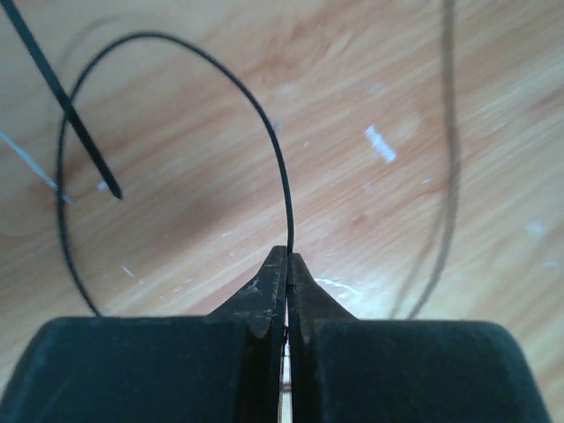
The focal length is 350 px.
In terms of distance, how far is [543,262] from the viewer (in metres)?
0.254

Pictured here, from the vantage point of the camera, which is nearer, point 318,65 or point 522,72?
point 318,65

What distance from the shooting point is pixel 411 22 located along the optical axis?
0.209 metres

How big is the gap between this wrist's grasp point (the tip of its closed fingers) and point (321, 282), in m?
0.066

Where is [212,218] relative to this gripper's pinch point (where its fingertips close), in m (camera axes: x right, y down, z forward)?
(-0.040, -0.016, 0.038)

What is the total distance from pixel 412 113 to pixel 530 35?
10.9 cm

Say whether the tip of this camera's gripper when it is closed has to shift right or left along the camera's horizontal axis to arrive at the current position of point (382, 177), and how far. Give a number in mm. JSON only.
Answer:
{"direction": "right", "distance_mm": 60}

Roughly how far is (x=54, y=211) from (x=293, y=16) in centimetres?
16.2

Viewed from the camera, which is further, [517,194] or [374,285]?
[517,194]

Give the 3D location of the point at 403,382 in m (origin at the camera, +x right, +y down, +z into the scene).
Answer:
(0.010, 0.015, 0.030)

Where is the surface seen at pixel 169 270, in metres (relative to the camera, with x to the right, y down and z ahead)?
(-0.063, 0.030, 0.184)

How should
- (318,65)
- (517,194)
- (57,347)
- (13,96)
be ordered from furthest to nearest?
(517,194)
(318,65)
(13,96)
(57,347)

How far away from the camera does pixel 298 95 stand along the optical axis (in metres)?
0.194

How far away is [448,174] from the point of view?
0.225 m

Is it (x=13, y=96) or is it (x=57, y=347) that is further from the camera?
(x=13, y=96)

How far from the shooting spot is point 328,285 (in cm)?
20.9

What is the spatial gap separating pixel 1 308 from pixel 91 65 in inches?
4.95

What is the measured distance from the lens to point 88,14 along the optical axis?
0.537 feet

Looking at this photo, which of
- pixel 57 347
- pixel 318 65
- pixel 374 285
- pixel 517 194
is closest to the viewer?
pixel 57 347

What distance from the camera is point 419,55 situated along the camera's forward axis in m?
0.212

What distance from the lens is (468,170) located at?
22.9cm

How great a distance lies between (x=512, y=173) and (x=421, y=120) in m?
0.083

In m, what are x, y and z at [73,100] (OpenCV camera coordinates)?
(-0.104, -0.056, 0.165)

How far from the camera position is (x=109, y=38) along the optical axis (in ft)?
0.547

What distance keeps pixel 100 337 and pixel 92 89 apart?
6.75 inches

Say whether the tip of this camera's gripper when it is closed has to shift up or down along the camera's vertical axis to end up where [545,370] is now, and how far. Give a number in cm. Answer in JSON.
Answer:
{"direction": "down", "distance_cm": 10.3}

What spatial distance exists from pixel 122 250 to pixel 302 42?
0.490ft
